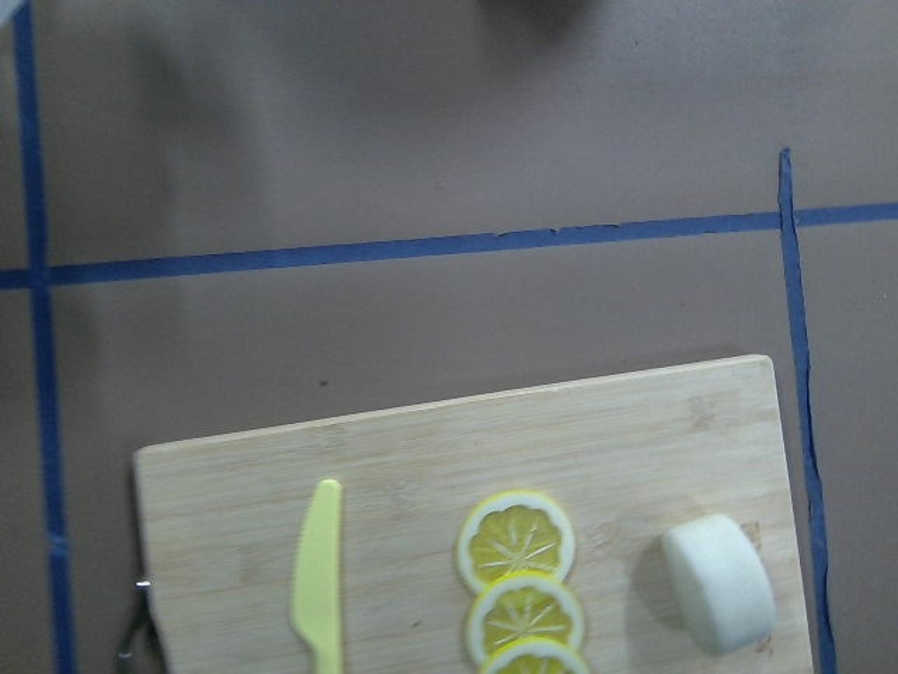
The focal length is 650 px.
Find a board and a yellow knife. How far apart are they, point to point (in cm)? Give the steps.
Board: at (640, 452), depth ≈ 34.2 cm
Yellow knife: at (316, 572), depth ≈ 32.3 cm
Gap in the image plane ≈ 17.5 cm
Depth gap = 34.2 - 32.3 = 1.9 cm
Distance = √(gap in the image plane² + depth gap²) = √(17.5² + 1.9²) = 17.6 cm
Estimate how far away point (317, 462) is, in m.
0.326
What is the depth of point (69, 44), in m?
0.336
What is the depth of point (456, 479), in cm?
33.3
